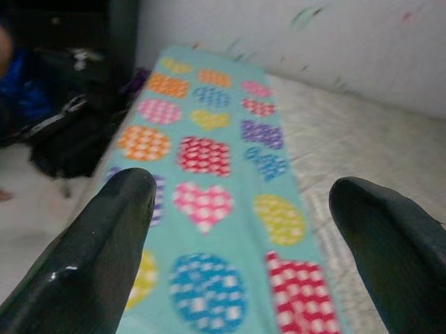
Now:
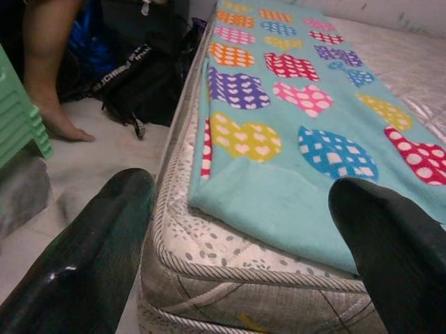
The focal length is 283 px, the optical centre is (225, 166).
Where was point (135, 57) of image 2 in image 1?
[70, 108]
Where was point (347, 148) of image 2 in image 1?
[224, 279]
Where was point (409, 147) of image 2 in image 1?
[280, 281]
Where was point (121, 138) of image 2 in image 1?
[45, 195]
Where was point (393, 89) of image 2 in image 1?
[303, 180]
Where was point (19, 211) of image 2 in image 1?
out of view
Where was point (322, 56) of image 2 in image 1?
[244, 137]
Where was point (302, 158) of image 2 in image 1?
[169, 302]
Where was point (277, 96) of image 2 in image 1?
[174, 204]
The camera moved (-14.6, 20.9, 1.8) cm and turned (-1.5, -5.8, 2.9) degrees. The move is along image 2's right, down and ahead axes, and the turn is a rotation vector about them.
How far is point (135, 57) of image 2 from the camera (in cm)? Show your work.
Match in image 1: (70, 108)
Lens distortion: small
Corrected for the turn = (70, 108) rotated by (1.5, 5.8, -2.9) degrees = (102, 110)
Parallax in y = 110 - 57 = 53 px
Pixels from centre = 110 - 166 = -56 px
Depth = (focal length * move down - pixels from centre * move ahead) / parallax = (283 * 20.9 - (-56) * 1.8) / 53 = (5914.7 - (-100.8)) / 53 = 6015.5 / 53 = 113.5 cm
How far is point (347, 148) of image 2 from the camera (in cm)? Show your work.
Match in image 1: (224, 279)
Lens distortion: small
Corrected for the turn = (224, 279) rotated by (1.5, 5.8, -2.9) degrees = (258, 270)
Parallax in y = 270 - 148 = 122 px
Pixels from centre = 270 - 166 = 104 px
Depth = (focal length * move down - pixels from centre * move ahead) / parallax = (283 * 20.9 - 104 * 1.8) / 122 = (5914.7 - 187.2) / 122 = 5727.5 / 122 = 46.9 cm
